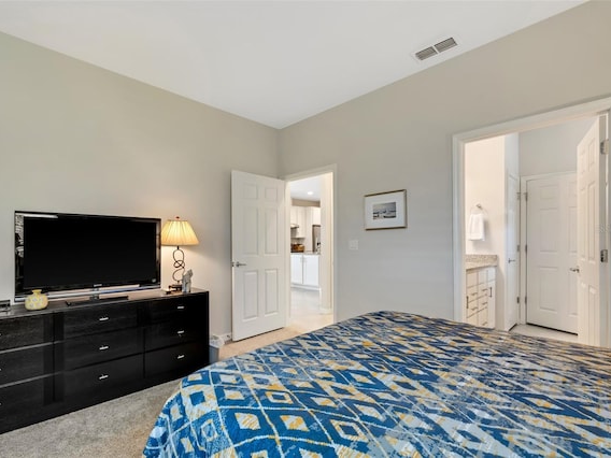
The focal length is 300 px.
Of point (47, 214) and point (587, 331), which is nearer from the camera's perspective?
point (47, 214)

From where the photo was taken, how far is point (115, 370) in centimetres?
224

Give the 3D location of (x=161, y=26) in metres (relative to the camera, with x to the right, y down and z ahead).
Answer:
(-1.08, -1.52, 2.21)

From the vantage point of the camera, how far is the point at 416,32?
94.4 inches

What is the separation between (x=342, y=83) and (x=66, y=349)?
330 cm

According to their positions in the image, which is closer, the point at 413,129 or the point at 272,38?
the point at 272,38

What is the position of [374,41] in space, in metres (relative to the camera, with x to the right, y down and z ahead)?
(0.55, -1.52, 2.47)

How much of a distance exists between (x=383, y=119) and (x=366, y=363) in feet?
8.77

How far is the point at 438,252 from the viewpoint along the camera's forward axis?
2822 mm

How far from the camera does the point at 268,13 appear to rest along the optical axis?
212cm

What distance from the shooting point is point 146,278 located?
264cm

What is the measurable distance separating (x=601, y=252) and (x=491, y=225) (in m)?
1.94

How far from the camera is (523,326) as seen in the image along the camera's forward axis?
433cm

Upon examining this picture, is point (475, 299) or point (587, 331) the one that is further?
point (475, 299)

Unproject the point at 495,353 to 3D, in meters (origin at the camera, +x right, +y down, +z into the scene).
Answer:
(0.82, 0.54, 1.36)

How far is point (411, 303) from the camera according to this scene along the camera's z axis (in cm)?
297

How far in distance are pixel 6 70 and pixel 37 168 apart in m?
0.75

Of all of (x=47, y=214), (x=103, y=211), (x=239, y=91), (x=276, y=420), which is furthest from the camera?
(x=239, y=91)

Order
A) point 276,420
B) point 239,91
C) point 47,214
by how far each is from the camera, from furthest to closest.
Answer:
point 239,91 → point 47,214 → point 276,420

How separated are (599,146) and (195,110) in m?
3.61

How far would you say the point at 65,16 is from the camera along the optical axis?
2.07 meters

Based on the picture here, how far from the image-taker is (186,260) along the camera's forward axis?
3.21 metres

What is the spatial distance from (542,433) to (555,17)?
9.18ft
